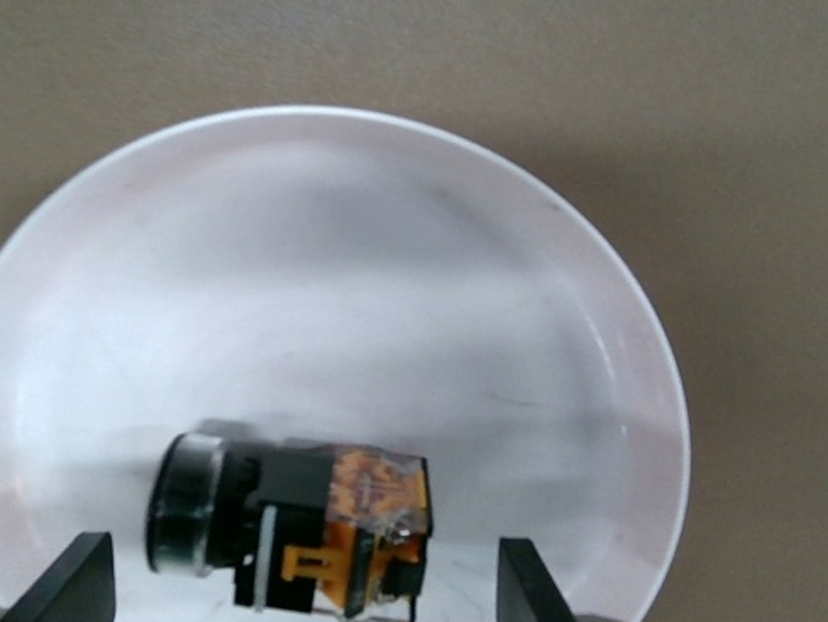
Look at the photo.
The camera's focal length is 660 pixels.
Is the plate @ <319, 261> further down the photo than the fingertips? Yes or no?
No
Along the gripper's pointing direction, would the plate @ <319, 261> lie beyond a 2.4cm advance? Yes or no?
No
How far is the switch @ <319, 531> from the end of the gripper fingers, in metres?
~0.016m
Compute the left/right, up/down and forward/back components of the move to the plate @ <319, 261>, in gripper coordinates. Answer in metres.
0.002m to the right, then 0.072m up, then 0.010m forward
